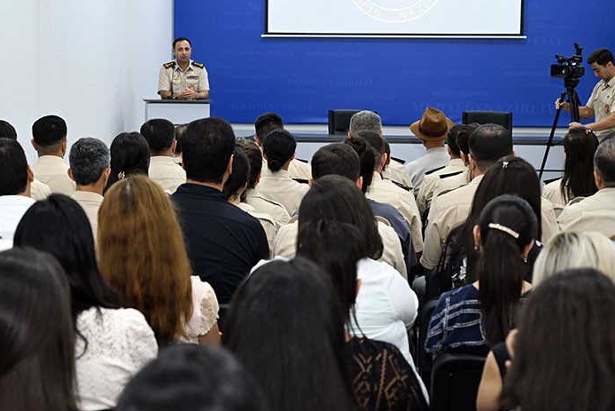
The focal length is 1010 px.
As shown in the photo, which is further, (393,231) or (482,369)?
(393,231)

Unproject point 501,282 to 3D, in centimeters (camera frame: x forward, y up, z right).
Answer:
(263, -20, 50)

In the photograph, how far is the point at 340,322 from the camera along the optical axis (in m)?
1.60

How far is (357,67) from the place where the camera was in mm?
11969

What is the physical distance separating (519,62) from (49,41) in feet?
20.1

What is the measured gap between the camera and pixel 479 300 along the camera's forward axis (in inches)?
105

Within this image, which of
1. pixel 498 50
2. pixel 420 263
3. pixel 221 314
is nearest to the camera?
pixel 221 314

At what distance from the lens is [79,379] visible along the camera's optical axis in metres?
2.16

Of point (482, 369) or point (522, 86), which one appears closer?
point (482, 369)

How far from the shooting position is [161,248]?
2.64m

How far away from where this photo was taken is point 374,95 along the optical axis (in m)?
12.0

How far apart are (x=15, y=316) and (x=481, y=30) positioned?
35.2 ft

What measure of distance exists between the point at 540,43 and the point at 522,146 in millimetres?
2256

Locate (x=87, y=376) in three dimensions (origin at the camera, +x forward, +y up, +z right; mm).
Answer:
(2158, -369, -475)

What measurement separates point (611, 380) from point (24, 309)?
3.08 ft

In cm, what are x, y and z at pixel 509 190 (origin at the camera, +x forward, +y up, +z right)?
(365, 5, 73)

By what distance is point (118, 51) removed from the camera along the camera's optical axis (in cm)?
991

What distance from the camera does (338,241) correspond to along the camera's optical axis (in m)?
2.27

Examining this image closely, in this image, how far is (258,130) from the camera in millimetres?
6866

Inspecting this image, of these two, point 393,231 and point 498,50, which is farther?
point 498,50

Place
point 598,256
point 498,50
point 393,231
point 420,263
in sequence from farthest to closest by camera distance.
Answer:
point 498,50 > point 420,263 > point 393,231 > point 598,256

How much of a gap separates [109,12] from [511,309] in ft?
24.8

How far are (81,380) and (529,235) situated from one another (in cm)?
127
